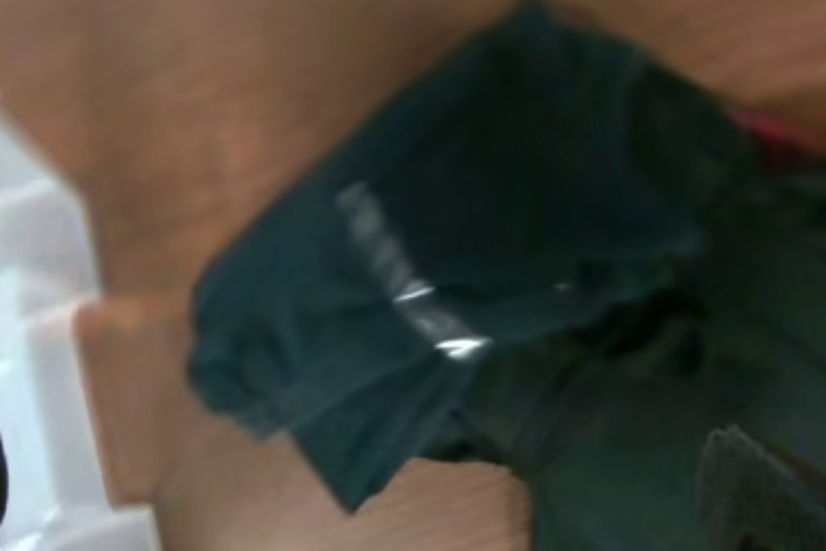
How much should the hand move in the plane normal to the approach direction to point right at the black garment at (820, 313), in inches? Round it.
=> 8 to the right, 4 down
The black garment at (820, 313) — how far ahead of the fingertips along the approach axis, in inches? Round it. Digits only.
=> 7
